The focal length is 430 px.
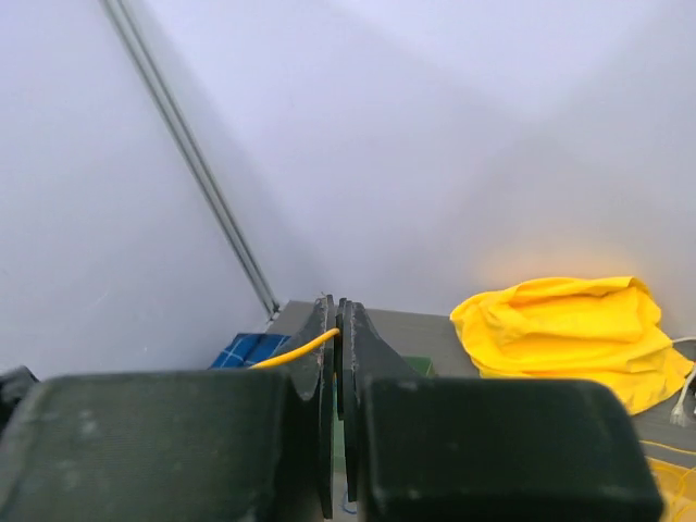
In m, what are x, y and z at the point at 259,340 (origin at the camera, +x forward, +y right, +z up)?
(0.878, -0.186, -0.166)

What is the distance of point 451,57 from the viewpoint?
55.9cm

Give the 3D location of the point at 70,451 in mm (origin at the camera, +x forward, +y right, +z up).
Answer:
(30, -20, -14)

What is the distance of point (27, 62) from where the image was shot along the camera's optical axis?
616mm

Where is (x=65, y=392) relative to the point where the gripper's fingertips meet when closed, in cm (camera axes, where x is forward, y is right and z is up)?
(-11.6, -2.0, 0.8)

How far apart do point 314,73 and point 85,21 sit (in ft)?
1.266

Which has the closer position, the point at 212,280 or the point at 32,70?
the point at 32,70

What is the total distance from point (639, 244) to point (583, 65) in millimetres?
271

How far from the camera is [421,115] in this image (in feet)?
2.053

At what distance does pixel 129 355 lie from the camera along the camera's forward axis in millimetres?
773

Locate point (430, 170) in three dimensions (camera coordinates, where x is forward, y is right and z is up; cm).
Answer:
(67.6, 12.8, 14.3)

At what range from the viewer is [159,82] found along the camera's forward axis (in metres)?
0.780

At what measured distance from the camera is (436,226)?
739 mm

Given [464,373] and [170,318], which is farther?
[170,318]

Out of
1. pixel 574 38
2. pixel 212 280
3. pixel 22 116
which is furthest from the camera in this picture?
pixel 212 280

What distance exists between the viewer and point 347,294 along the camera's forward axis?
95.8 centimetres

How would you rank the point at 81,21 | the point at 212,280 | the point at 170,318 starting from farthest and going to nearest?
the point at 212,280, the point at 170,318, the point at 81,21

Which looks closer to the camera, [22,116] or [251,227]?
[22,116]

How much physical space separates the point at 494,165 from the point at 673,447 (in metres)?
0.449

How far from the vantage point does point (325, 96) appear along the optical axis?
2.205ft

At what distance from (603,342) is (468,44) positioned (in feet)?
1.494

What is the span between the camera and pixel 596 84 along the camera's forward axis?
0.509 meters

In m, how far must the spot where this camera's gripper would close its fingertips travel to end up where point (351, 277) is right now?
0.768

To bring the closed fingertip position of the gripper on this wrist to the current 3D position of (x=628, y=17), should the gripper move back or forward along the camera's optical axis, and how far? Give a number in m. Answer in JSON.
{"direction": "forward", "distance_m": 0.310}

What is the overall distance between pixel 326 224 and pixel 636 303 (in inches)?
21.15

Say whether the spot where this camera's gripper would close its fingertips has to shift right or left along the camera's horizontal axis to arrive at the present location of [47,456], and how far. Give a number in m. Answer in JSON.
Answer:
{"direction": "left", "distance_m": 0.019}

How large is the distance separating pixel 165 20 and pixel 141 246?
1.288 ft
